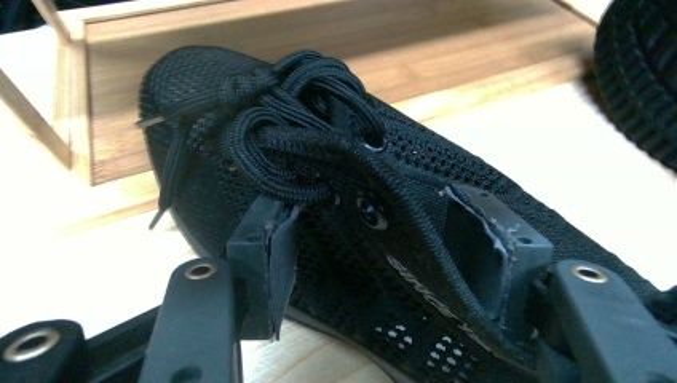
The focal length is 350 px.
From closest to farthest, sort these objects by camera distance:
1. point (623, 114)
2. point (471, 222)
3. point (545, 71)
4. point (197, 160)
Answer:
point (471, 222) < point (197, 160) < point (623, 114) < point (545, 71)

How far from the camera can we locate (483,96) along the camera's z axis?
10.02 inches

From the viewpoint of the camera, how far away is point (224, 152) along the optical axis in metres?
0.10

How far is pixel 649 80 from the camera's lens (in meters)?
0.23

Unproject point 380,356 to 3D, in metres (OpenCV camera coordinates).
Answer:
(0.015, 0.056, 0.117)

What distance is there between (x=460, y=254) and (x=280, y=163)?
0.181ft

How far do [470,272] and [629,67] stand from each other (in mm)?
244

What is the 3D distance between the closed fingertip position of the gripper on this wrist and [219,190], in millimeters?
51

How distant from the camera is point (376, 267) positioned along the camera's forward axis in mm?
103

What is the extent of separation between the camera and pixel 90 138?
0.21 meters

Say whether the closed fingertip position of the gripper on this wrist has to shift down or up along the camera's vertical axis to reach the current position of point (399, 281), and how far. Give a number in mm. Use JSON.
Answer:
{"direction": "down", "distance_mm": 19}

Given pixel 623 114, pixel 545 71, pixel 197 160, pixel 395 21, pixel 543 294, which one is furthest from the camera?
pixel 395 21

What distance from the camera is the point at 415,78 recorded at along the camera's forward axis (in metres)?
0.26

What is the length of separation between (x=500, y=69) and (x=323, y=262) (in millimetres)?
243

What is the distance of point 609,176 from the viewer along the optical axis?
21.9 cm

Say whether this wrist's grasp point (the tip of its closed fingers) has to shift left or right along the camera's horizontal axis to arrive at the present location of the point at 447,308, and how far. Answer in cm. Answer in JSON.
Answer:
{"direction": "right", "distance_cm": 1.7}

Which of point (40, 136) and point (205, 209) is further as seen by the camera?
point (40, 136)

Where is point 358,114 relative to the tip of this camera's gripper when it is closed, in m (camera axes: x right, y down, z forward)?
(-0.003, -0.033, 0.004)

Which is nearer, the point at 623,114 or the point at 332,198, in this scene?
the point at 332,198

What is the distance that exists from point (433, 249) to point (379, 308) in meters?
0.04

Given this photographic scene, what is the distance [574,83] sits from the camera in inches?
10.76

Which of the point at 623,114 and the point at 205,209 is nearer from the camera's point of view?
the point at 205,209

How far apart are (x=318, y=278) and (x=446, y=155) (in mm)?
62

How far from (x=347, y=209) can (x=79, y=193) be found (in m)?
0.17

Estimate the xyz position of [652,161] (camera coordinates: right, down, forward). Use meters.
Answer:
(0.209, -0.019, 0.227)

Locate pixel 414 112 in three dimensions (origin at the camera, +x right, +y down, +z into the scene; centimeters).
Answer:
(5.4, -5.5, 24.0)

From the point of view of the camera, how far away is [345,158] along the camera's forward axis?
90 mm
